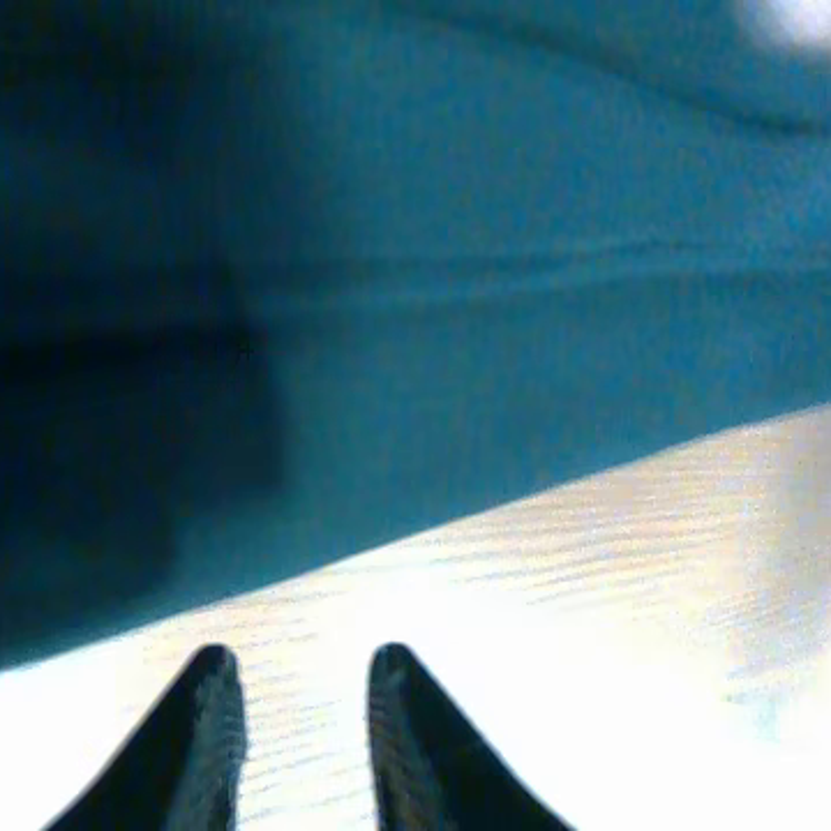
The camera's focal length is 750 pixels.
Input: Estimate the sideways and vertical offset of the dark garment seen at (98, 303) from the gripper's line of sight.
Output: 3.3 centimetres to the left / 3.5 centimetres up
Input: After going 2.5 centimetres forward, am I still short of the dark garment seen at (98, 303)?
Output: Yes
